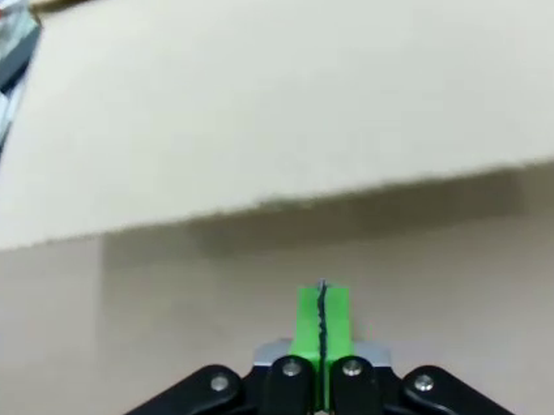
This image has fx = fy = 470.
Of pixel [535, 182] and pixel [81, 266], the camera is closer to pixel [535, 182].
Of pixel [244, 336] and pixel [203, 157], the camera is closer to pixel [203, 157].
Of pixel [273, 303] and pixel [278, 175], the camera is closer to pixel [278, 175].
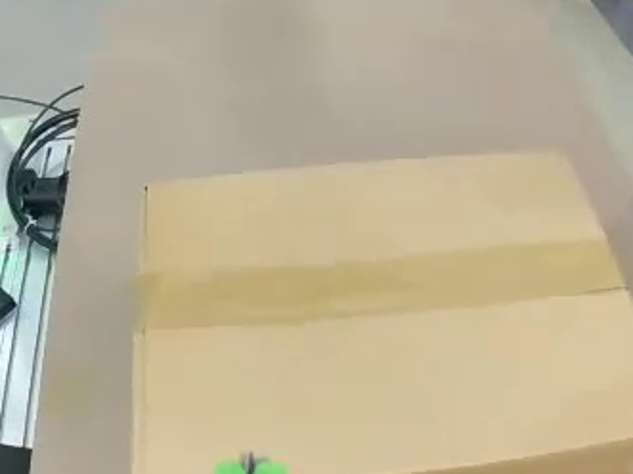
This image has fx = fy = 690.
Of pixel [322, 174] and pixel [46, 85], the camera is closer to pixel [322, 174].
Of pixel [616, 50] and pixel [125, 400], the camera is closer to pixel [125, 400].
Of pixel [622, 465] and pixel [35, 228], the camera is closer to pixel [622, 465].
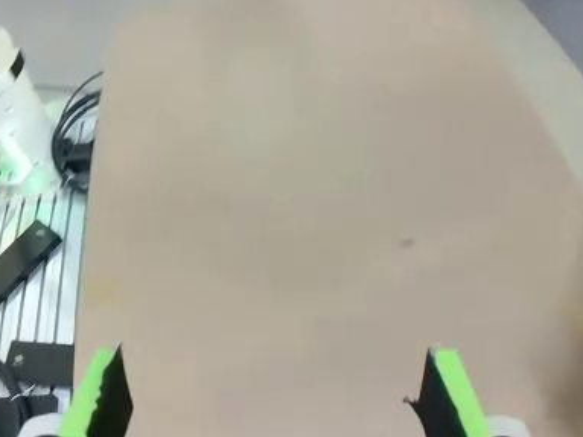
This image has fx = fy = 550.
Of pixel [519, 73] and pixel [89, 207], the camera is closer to pixel [89, 207].
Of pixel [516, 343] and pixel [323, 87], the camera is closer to pixel [516, 343].
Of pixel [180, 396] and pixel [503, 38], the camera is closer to pixel [180, 396].
